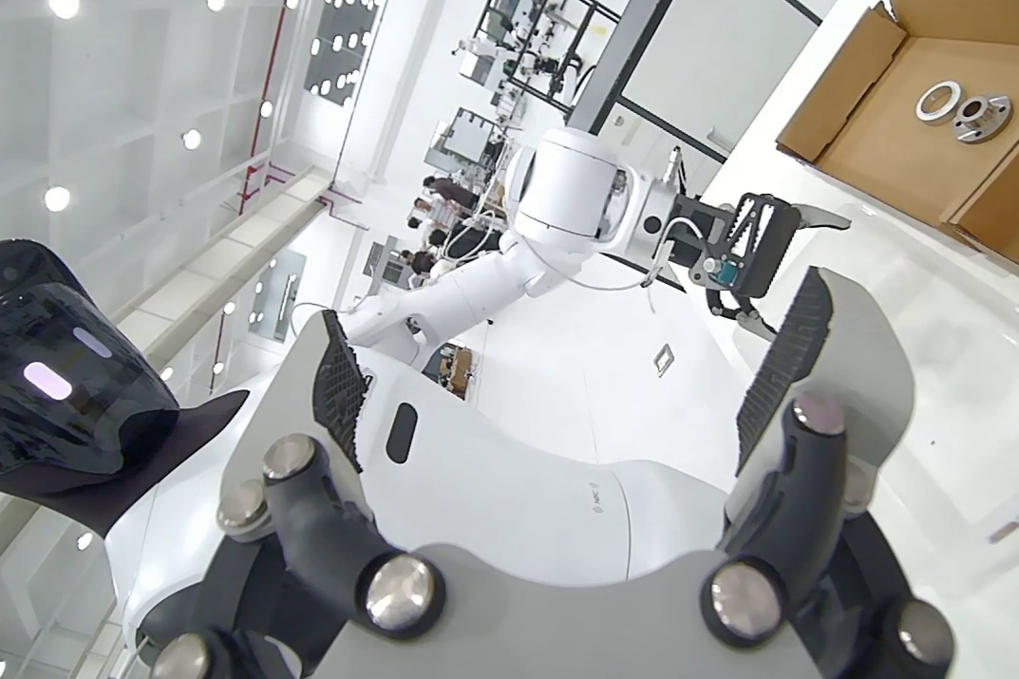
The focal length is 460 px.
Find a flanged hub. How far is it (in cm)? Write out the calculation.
Position in the image: (981, 115)
Edges: (954, 121), (1010, 117)
Span in the image = sqrt((1010 - 954)**2 + (121 - 117)**2) = 56 px
Physical span ~ 5.0 cm
Depth = focal length * physical span / span in the image = 460 * 5.0 / 56 = 41.1 cm
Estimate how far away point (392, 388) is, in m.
0.46
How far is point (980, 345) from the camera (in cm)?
37.6
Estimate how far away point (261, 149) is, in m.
5.45
